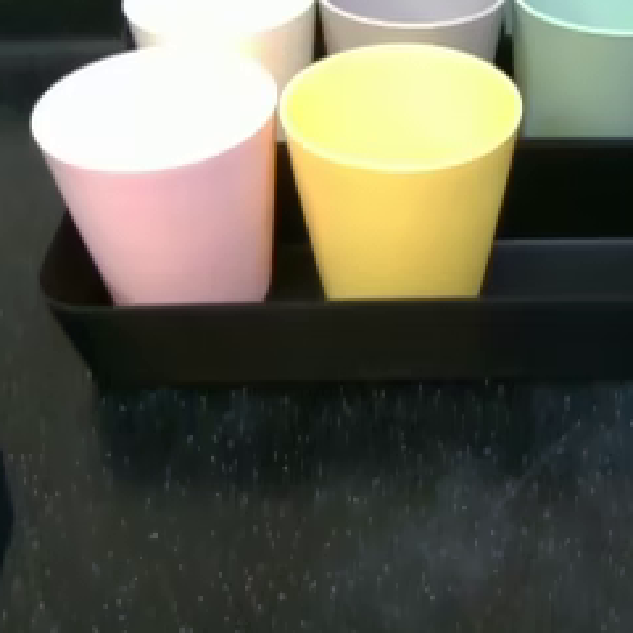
(1) Would tapping the pink cup near (151, 122) from the left move it closer to the middle of the image?
Solution: Yes.
(2) If the yellow cup near (402, 112) drifted to the left in the image, would it gain clearance from the pink cup near (151, 122)?
Solution: No.
